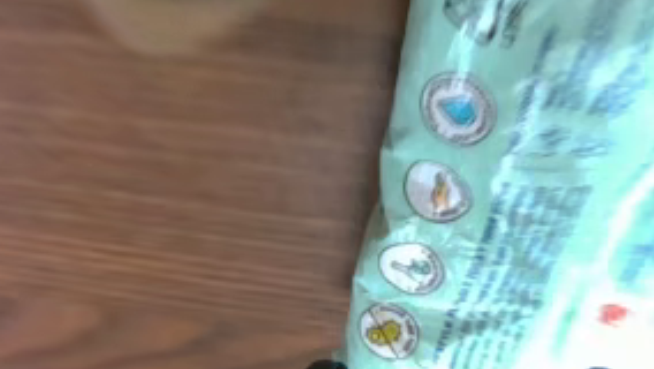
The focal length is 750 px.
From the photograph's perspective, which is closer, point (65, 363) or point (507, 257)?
point (507, 257)

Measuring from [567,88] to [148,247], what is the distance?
0.120m

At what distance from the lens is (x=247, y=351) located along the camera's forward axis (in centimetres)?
21.3

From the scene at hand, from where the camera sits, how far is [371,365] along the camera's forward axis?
16.3 cm

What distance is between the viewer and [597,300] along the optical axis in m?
0.141

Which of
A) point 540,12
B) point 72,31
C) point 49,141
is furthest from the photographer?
point 49,141

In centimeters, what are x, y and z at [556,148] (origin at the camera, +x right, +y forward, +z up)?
(3.8, 12.0, 0.6)

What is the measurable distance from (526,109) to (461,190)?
2.1cm

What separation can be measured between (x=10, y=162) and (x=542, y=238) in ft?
0.412

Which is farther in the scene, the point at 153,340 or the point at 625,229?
the point at 153,340

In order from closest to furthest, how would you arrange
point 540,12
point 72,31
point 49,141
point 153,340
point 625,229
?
1. point 540,12
2. point 625,229
3. point 72,31
4. point 49,141
5. point 153,340

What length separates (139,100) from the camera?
0.551 feet

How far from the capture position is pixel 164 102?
0.545 feet

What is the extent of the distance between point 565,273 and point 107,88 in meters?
0.102

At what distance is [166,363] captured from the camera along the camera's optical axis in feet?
0.735

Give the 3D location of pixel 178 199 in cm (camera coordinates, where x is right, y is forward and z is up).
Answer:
(-3.3, 18.3, -0.3)

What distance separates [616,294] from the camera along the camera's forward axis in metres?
0.138

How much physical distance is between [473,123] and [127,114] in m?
0.083

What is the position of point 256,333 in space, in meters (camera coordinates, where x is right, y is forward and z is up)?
(-0.017, 0.207, -0.039)

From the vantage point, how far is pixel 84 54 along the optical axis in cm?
16.4

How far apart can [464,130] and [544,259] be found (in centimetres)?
3.2

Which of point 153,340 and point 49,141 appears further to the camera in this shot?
point 153,340

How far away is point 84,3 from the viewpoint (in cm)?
15.6
